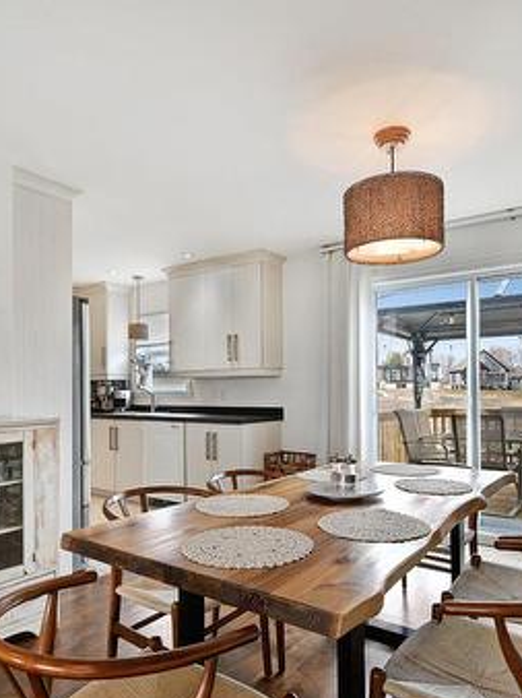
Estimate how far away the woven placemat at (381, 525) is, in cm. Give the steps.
Opposite edges: (318, 525), (429, 525)
True size ≈ 33.9 cm
Apparent size = 429 - 318 = 111 px
Focal length ≈ 510 px
Distance = focal length · true size / apparent size = 510 · 33.9 / 111 = 155.8 cm
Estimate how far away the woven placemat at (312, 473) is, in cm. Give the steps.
Opposite edges: (292, 476), (332, 473)
True size ≈ 19.0 cm
Apparent size = √((332 - 292)² + (476 - 473)²) = 40 px
Distance = focal length · true size / apparent size = 510 · 19.0 / 40 = 242.2 cm
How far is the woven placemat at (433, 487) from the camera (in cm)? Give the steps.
Opposite edges: (395, 485), (472, 488)
True size ≈ 31.9 cm
Apparent size = √((472 - 395)² + (488 - 485)²) = 77 px
Distance = focal length · true size / apparent size = 510 · 31.9 / 77 = 211.3 cm
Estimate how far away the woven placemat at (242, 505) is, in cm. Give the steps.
Opposite edges: (194, 505), (289, 505)
True size ≈ 33.9 cm
Apparent size = 289 - 194 = 95 px
Distance = focal length · true size / apparent size = 510 · 33.9 / 95 = 182.0 cm
